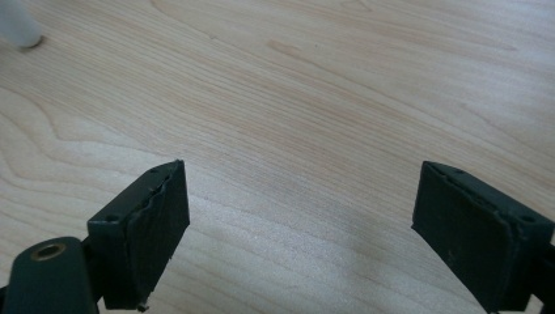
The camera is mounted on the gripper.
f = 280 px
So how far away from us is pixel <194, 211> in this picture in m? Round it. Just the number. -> 0.13
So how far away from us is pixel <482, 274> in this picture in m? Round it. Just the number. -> 0.07
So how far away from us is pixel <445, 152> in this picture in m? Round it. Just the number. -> 0.14
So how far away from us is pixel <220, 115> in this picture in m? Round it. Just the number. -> 0.15
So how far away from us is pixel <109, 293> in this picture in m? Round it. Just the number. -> 0.07
